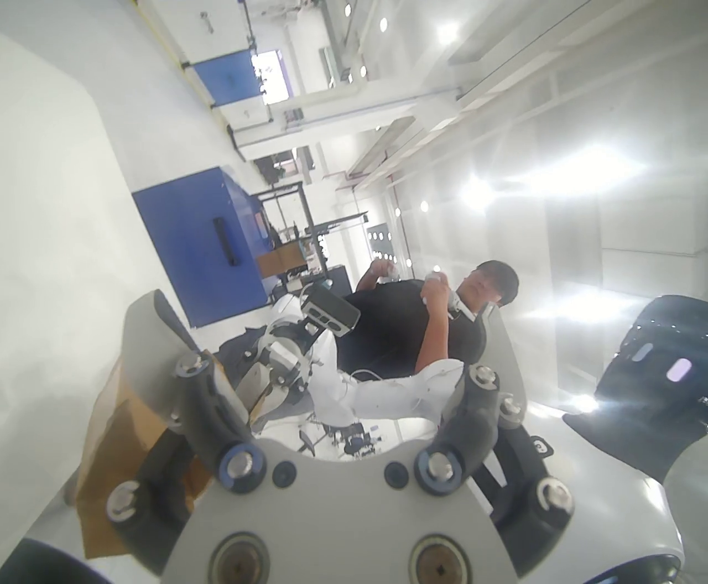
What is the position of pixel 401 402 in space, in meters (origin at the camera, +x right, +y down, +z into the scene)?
(0.127, 0.245, 0.584)

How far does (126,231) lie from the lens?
52.5cm

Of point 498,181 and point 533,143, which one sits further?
point 498,181

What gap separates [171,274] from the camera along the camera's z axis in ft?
2.316

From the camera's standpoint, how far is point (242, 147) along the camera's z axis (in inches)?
219.19

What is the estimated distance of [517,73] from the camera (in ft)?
12.570

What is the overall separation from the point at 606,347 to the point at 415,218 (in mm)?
5060

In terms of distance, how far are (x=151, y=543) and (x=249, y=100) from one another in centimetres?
606.5

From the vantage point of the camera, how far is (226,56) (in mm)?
3641

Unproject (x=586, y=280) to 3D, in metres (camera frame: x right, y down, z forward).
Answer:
(3.774, -0.171, 3.942)

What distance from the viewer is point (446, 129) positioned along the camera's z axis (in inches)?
230.28

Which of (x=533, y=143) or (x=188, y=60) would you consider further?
(x=533, y=143)

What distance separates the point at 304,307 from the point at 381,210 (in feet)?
26.475

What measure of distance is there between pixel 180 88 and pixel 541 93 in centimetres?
539.2

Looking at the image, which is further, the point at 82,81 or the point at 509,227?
the point at 509,227

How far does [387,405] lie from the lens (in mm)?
600

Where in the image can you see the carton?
[110,441]

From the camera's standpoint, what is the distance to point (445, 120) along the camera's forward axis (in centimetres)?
514.5
